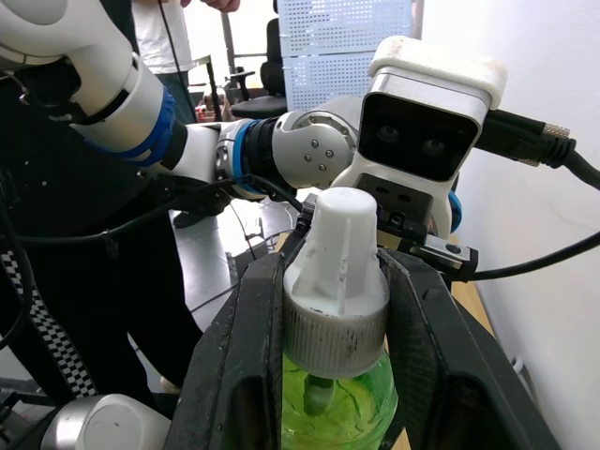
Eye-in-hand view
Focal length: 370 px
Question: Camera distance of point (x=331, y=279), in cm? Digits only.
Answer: 8.3

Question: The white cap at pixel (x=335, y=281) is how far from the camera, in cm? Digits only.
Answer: 8.3

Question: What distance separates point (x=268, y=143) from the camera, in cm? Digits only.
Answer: 28.1

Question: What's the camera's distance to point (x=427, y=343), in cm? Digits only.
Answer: 6.5

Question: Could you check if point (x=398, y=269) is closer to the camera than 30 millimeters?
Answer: no

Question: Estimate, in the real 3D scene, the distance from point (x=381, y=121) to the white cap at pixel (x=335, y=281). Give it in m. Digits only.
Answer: 0.079

